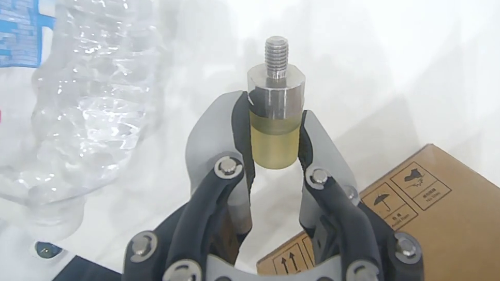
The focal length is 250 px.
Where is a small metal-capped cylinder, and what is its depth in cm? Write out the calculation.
Location: (277, 85)
Edge pixels: (249, 102), (303, 102)
Size in the image = 303 - 249 = 54 px
True size: about 2.4 cm
Distance from the camera = focal length * true size / size in the image = 250 * 2.4 / 54 = 11.1 cm
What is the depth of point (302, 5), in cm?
16.6
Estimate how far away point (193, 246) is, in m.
0.067
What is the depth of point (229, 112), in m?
0.102
